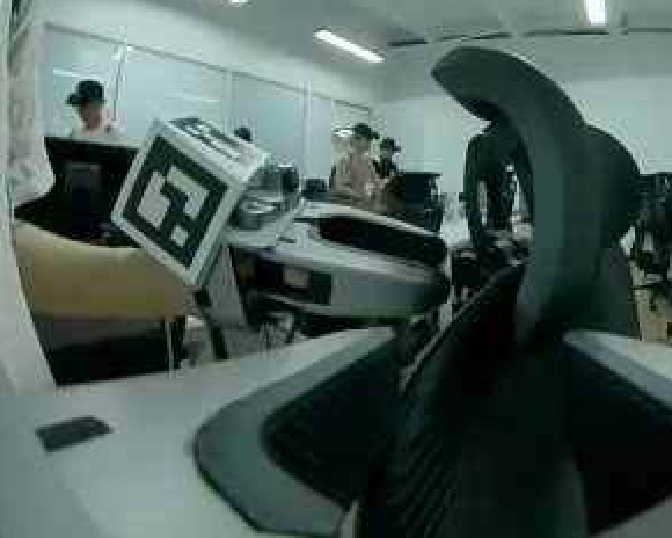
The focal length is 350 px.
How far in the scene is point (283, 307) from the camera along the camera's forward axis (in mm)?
217

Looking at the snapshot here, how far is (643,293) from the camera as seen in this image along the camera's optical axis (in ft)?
7.663

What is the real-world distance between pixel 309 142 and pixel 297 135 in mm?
218

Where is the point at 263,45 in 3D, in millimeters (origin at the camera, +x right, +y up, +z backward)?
(-1076, 2652, -3939)

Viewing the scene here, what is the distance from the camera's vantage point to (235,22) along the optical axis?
363.3 centimetres

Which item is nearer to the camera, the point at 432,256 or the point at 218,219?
the point at 218,219

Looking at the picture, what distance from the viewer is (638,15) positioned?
229.9 cm

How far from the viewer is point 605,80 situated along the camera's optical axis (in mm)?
2969

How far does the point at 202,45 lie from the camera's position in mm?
3535

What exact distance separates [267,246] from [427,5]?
477.3 centimetres

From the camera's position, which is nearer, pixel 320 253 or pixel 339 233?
pixel 320 253

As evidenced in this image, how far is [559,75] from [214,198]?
485.5 centimetres

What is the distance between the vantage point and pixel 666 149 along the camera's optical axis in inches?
106.89

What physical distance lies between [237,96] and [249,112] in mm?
240

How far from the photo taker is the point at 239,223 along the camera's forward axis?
7.44 inches

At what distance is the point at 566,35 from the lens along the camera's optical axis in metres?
3.133

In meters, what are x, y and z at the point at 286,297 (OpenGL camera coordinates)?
(-0.026, -0.015, -0.199)

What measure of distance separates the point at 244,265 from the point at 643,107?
15.690ft

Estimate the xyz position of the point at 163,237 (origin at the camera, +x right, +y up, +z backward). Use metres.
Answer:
(-0.087, 0.012, -0.183)

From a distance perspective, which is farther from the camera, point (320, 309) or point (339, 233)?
point (339, 233)

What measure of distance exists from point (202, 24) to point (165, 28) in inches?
16.89
